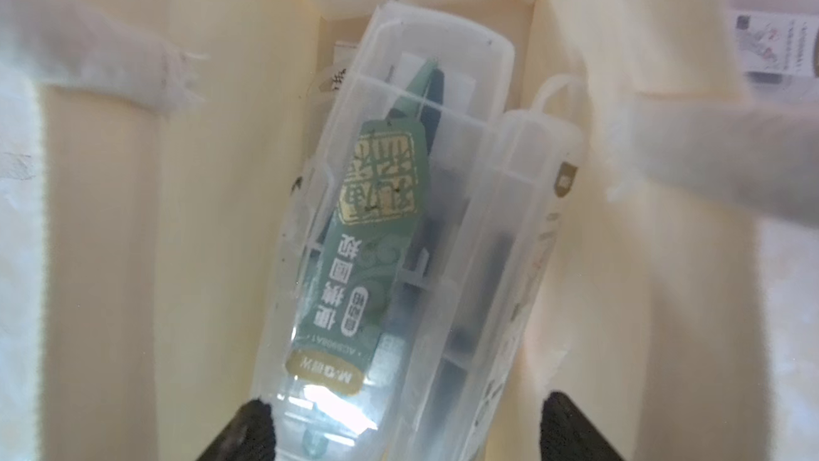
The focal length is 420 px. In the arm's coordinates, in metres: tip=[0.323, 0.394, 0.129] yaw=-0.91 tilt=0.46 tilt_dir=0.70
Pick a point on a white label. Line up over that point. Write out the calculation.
White label: at (787, 44)
Spot straight below the gripper: (414, 293)
Error right in the image ≈ 0.167 m
Error up in the image ≈ 0.110 m
Image right, in the arm's axes = (cos(yaw), sin(yaw)) = (cos(-0.91), sin(-0.91)) = (0.614, -0.790)
Image up, in the arm's axes = (-sin(yaw), cos(yaw)) = (0.790, 0.614)
Move = error right × image right + error up × image up = 0.167 × (0.614, -0.790) + 0.110 × (0.790, 0.614) = (0.189, -0.064) m
New position = tip + move = (0.323, 0.394) + (0.189, -0.064) = (0.512, 0.330) m
Distance to move = √(0.189² + (-0.064)²) = 0.200 m
Lined up to begin with (within 0.02 m)? 0.200 ≥ 0.02, so no
